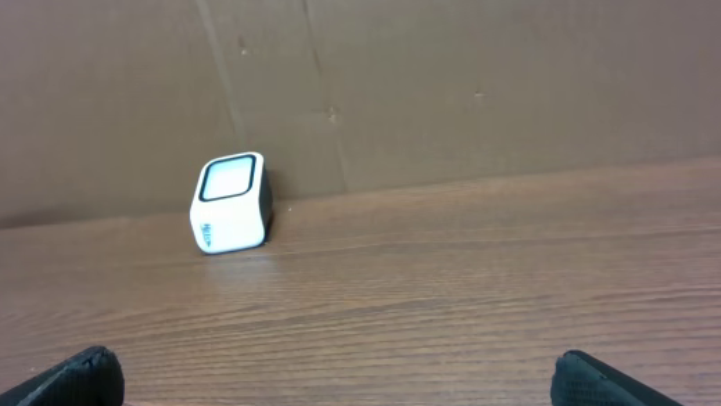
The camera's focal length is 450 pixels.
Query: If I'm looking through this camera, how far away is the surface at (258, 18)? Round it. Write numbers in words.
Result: twenty-three inches
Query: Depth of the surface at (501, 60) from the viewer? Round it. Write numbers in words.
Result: twenty-two inches
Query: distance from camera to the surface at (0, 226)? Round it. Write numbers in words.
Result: thirty-three inches
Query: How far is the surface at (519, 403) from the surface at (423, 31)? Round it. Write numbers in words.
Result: seventeen inches
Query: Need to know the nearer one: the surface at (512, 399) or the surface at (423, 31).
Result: the surface at (512, 399)
